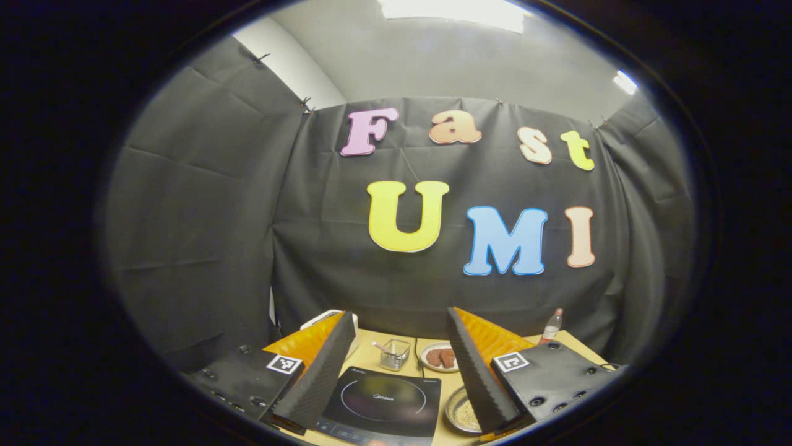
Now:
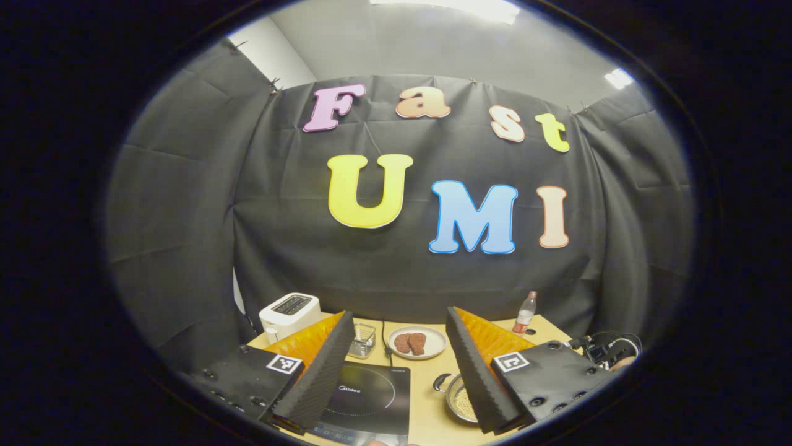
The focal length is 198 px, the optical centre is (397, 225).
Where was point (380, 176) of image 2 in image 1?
[418, 202]
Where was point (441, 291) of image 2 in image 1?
[473, 310]
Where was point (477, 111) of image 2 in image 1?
[506, 133]
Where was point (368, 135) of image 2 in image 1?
[405, 162]
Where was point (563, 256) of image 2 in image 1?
[589, 274]
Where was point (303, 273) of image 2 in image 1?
[342, 292]
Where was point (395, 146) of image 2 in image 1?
[431, 172]
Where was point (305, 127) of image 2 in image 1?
[343, 151]
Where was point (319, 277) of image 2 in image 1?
[358, 297]
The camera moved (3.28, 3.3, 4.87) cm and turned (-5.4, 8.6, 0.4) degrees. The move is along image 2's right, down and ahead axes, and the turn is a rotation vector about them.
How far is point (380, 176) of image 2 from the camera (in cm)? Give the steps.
In image 1: (418, 202)
Lens distortion: too large to triangulate
Estimated depth ≈ 76.2 cm
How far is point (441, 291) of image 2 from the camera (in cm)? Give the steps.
In image 1: (473, 310)
Lens distortion: too large to triangulate
Estimated depth ≈ 77.1 cm
